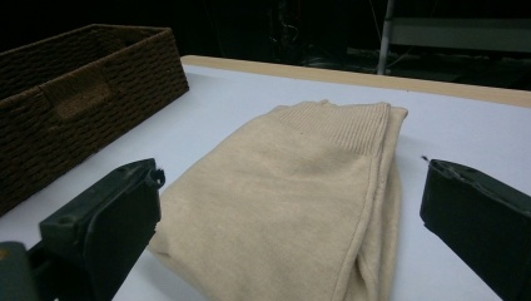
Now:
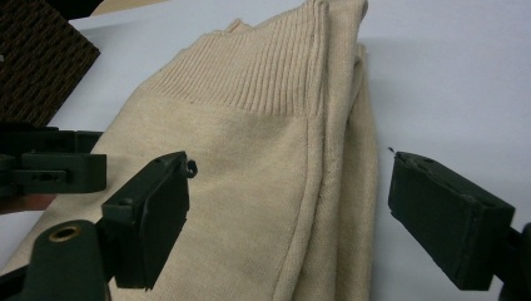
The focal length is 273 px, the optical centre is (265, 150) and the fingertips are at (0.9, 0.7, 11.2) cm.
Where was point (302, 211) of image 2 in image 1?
[366, 200]
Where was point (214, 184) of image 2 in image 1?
[311, 179]
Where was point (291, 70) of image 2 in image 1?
[366, 132]
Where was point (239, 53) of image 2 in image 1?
[332, 116]
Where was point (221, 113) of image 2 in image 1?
[322, 142]
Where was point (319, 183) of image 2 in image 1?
[375, 191]
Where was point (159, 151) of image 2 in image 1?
[280, 152]
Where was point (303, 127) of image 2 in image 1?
[368, 161]
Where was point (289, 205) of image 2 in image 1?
[359, 196]
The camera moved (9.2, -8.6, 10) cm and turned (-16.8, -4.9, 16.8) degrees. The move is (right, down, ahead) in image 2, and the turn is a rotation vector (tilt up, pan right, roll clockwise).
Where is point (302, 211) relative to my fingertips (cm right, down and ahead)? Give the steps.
Same point in image 1: (366, 200)
Lens distortion: small
Without the rotation = (366, 200) rotated by (16.8, 4.9, -16.8) degrees = (393, 84)
Disparity in y = 84 − 211 = -127 px
Pixels from centre = 84 − 150 = -66 px
Depth = (focal length × move down − pixels from centre × move ahead) / disparity = (273 × (-8.6) − (-66) × 10) / (-127) = (-2347.8 − (-660)) / (-127) = -1687.8 / (-127) = 13.3 cm
Right of the camera = (x − centre x) × depth / focal length = (302 − 265) × 13.3 / 273 = 1.8 cm
Down from the camera = (y − centre y) × depth / focal length = (211 − 150) × 13.3 / 273 = 3.0 cm
From the fingertips = (right, down, depth) − fingertips = (1.8, 3.0, 13.3) − (0.9, 0.7, 11.2) = (0.9, 2.3, 2.1) cm
Between the fingers? no
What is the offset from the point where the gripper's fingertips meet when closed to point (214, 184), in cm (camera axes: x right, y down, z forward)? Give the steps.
Same point in image 1: (311, 179)
Lens distortion: small
Without the rotation = (311, 179) rotated by (16.8, 4.9, -16.8) degrees = (331, 80)
Disparity in x = 331 − 214 = 117 px
Pixels from centre = 331 − 265 = 66 px
Depth = (focal length × move right − pixels from centre × move ahead) / disparity = (273 × 9.2 − 66 × 10) / 117 = (2511.6 − 660) / 117 = 1851.6 / 117 = 15.8 cm
Right of the camera = (x − centre x) × depth / focal length = (214 − 265) × 15.8 / 273 = -3.0 cm
Down from the camera = (y − centre y) × depth / focal length = (184 − 150) × 15.8 / 273 = 2.0 cm
From the fingertips = (right, down, depth) − fingertips = (-3.0, 2.0, 15.8) − (0.9, 0.7, 11.2) = (-3.9, 1.3, 4.6) cm
Between the fingers? no
